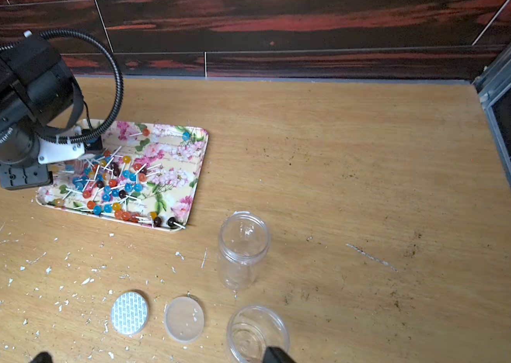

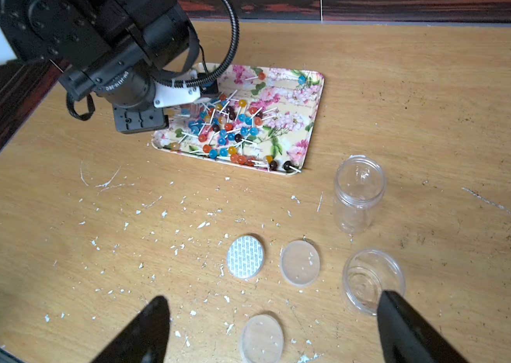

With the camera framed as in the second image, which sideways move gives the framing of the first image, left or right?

right

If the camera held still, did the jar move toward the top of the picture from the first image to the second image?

yes

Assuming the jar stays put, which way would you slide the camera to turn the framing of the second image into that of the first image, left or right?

right

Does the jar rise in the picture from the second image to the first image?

no

